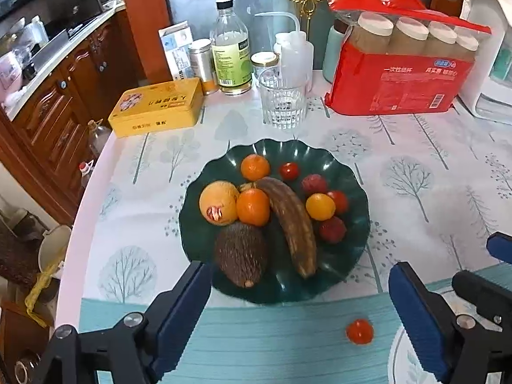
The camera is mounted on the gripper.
Prompt: How wide must the gripper open to fit around the avocado in cm?
Response: About 5.7 centimetres

Prompt: Of the cherry tomato at (289, 171) and the tangerine at (253, 203), which has the smaller depth?
Response: The tangerine

Prompt: Please identify which of the plate at (282, 284) and the white appliance is nearest the camera.
Response: The plate

